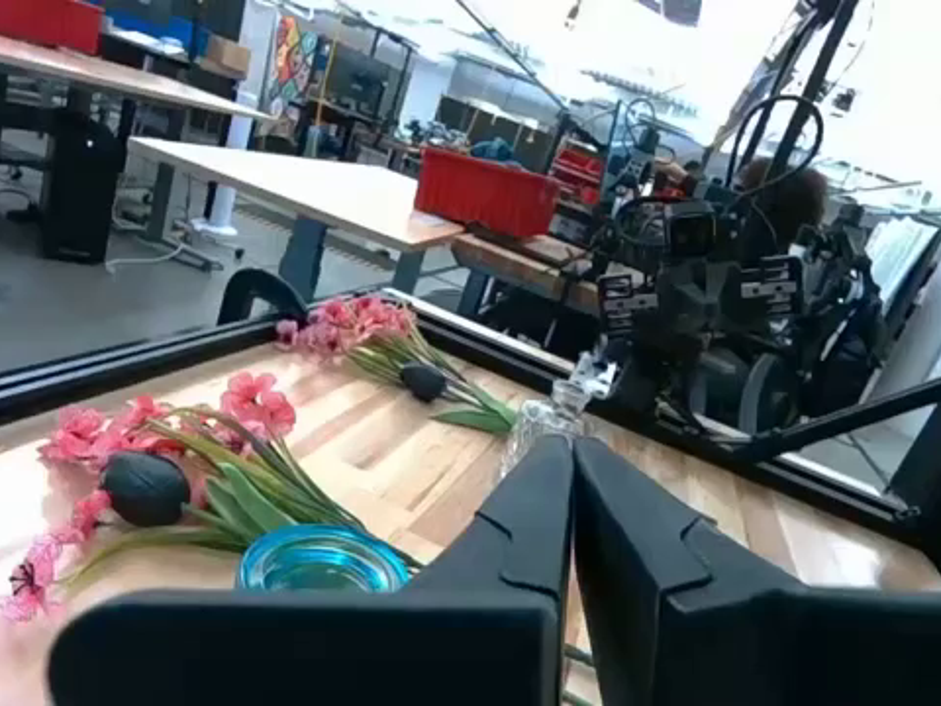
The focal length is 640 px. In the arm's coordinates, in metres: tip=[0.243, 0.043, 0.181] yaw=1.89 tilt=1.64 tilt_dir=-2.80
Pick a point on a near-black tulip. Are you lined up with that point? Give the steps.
Near-black tulip: at (146, 487)
Spot straight below the gripper: below the image
Gap right in the image ≈ -0.165 m
Gap up in the image ≈ 0.206 m
Image right, in the arm's axes = (cos(yaw), sin(yaw)) = (cos(1.89), sin(1.89)) = (-0.314, 0.949)
Image up, in the arm's axes = (-sin(yaw), cos(yaw)) = (-0.949, -0.314)
Move = gap right × image right + gap up × image up = -0.165 × (-0.314, 0.949) + 0.206 × (-0.949, -0.314) = (-0.144, -0.221) m
Target = tip + move = (0.243, 0.043) + (-0.144, -0.221) = (0.099, -0.178) m
Distance to move = √((-0.144)² + (-0.221)²) = 0.264 m
Lined up (within 0.02 m)? 0.264 ≥ 0.02, so no
